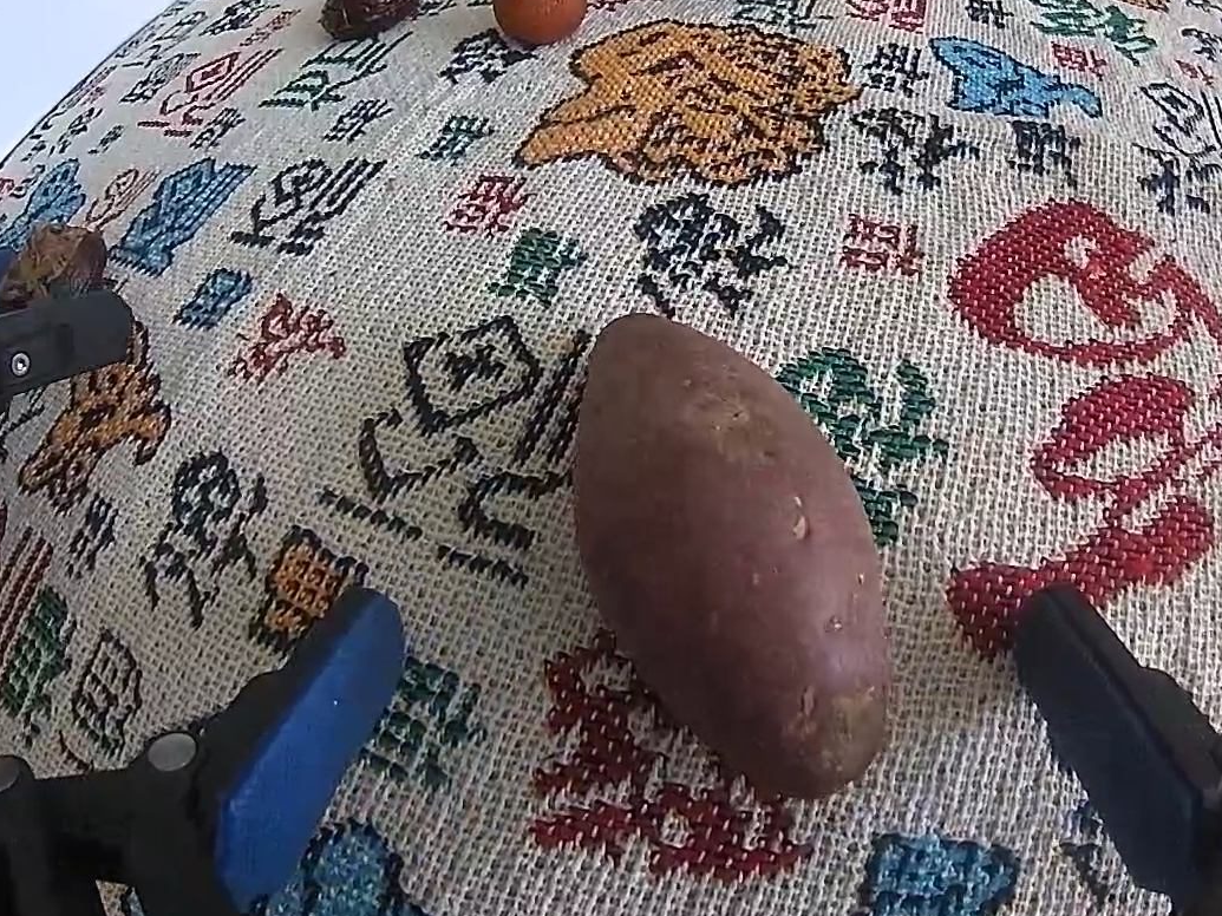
Query: Before I do anything, I need to know how wide the reddish-brown sweet potato is. Report lengths in cm.
Result: About 3.8cm.
